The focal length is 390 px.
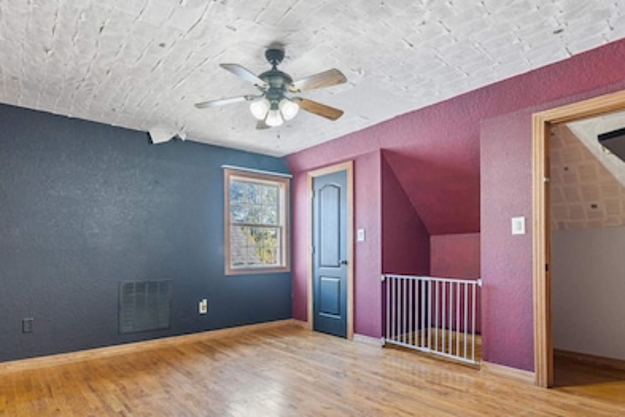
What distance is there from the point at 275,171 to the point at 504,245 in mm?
3193

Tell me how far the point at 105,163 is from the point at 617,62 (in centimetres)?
449

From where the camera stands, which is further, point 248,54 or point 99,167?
point 99,167

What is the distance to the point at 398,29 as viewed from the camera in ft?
8.65

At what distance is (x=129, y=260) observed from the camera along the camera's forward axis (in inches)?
165

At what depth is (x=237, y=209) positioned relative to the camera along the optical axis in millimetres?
5200

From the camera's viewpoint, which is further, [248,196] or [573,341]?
[248,196]

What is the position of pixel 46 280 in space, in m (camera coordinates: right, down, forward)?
(-2.64, 0.73, 3.63)

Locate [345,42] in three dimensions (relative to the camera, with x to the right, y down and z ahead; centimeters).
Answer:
(21, -108, 276)

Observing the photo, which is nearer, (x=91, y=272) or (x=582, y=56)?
(x=582, y=56)

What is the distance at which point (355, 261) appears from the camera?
4.72 m

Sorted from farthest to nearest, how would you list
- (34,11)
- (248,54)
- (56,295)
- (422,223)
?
(422,223)
(56,295)
(248,54)
(34,11)

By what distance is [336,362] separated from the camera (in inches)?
143

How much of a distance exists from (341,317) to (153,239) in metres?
2.45

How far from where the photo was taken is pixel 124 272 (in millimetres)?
4130

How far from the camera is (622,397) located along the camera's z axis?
9.28ft

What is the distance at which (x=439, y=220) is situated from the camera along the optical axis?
4993mm

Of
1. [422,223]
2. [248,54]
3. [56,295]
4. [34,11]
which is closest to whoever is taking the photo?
[34,11]

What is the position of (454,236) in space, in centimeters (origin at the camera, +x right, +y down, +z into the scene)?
(180, 40, 512)

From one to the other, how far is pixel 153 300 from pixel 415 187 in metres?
3.34

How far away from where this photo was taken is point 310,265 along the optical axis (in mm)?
5239

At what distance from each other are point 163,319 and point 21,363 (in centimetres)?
139

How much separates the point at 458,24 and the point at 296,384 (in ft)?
9.07
